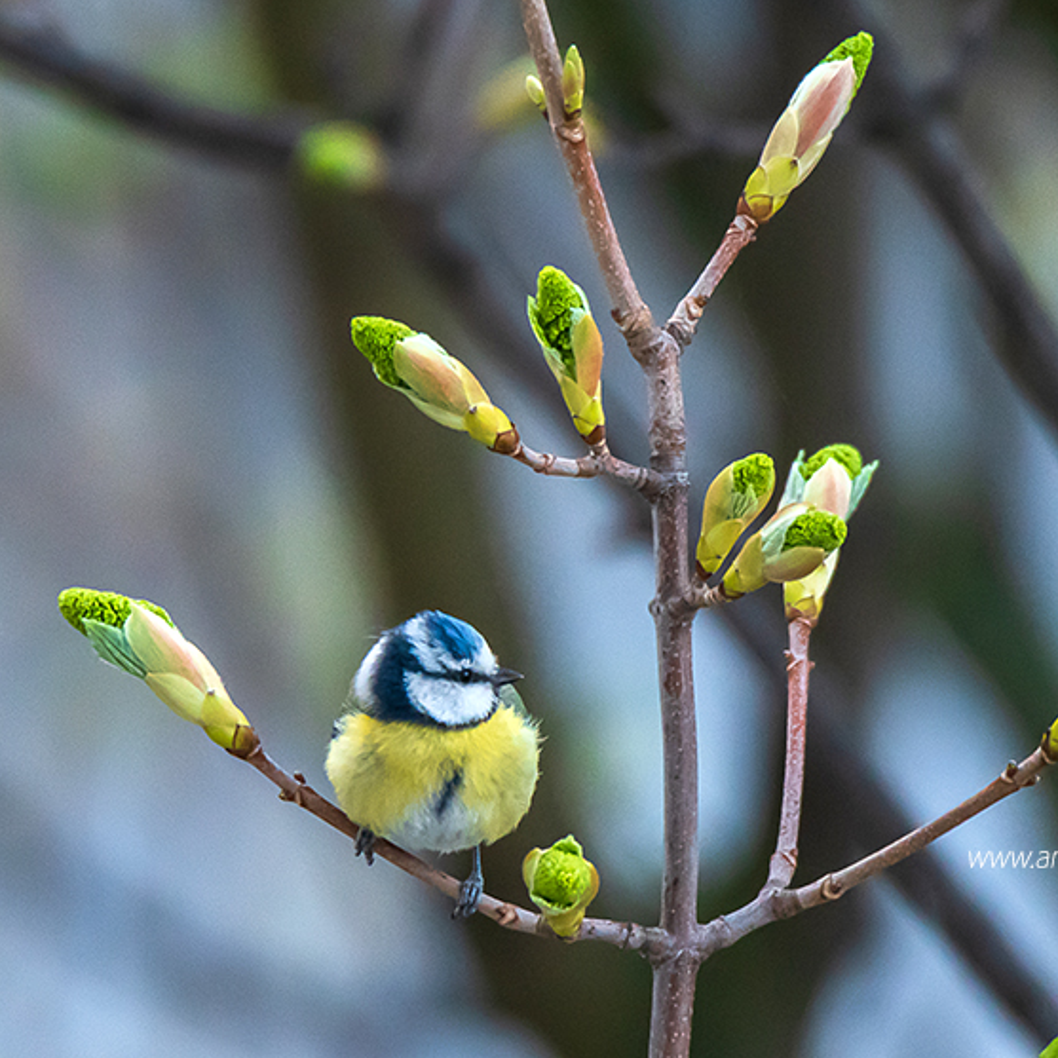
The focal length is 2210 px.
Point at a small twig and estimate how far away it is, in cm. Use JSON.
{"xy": [449, 884], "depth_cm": 53.0}
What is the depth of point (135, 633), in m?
0.526
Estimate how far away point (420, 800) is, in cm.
75.8
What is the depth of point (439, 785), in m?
0.765
